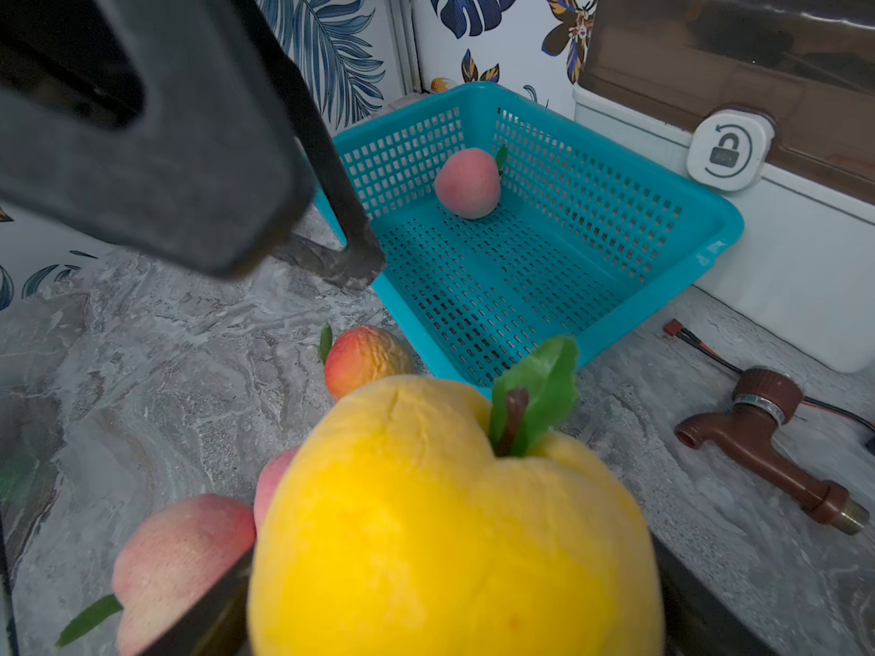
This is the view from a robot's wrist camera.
If the brown faucet were pushed straight away from the single pink peach, which way would it move from the camera's view, right or left?
Answer: Right.
If a cursor moved straight across the picture from left to right, would it pass the brown faucet before the single pink peach?
Answer: No.
Which side of the photo, top or bottom, should a crop start from so that the brown faucet disappears before the single pink peach?
Answer: Bottom.
If a loop walks image rows from top to bottom, which of the brown faucet or the single pink peach does it hit first?
Answer: The single pink peach.
For which would a laser rangefinder at the camera measure a longer light flight time: the brown faucet or the single pink peach?
Answer: The single pink peach.
